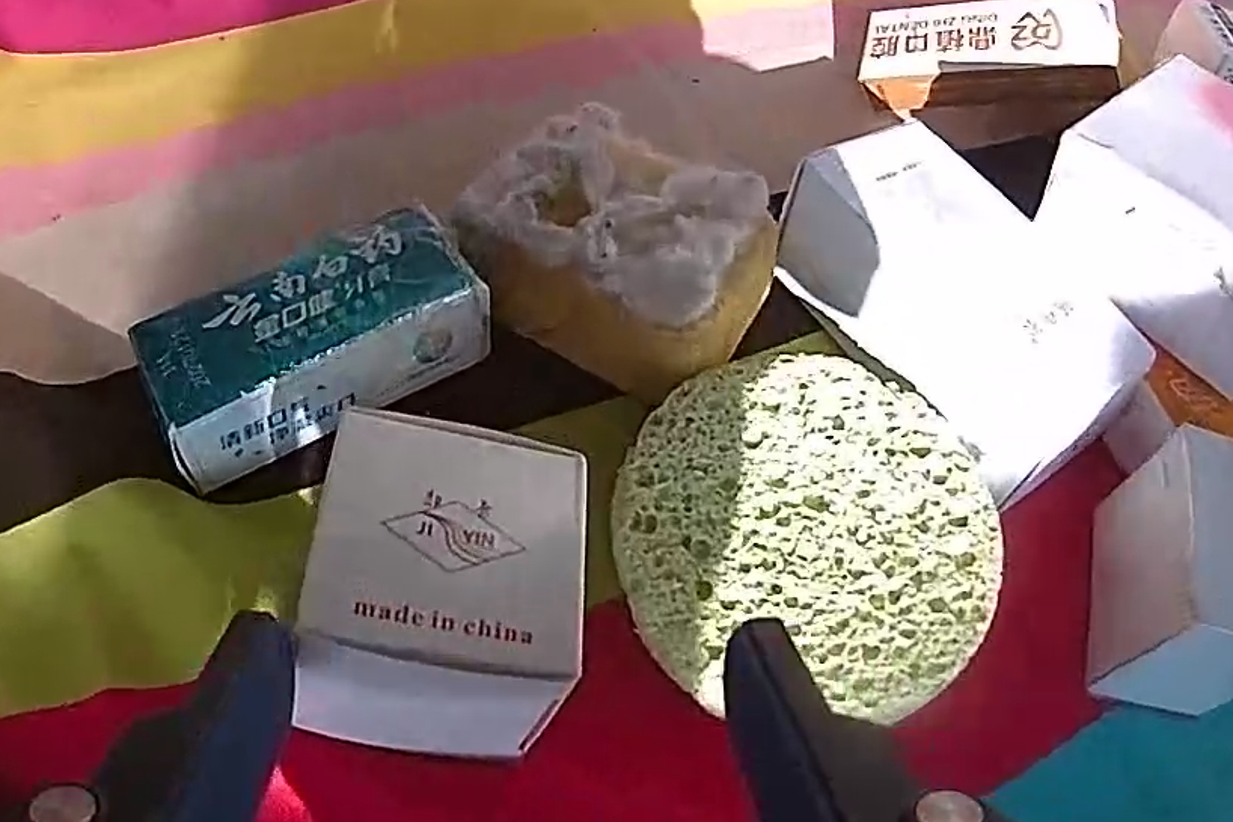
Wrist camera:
Q1. I'm about to grab the white box at x=440, y=604. How wide is it? Measure in cm. Round it. Answer in JSON.
A1. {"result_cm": 4}

Q2. What's the range from the camera to the white box at x=440, y=604? Measure in cm. Round it. Answer in JSON.
A2. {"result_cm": 12}

Q3. How far away does the green round sponge sit from the point where this was shot? Measure in cm. Round it. Answer in JSON.
A3. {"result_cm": 17}

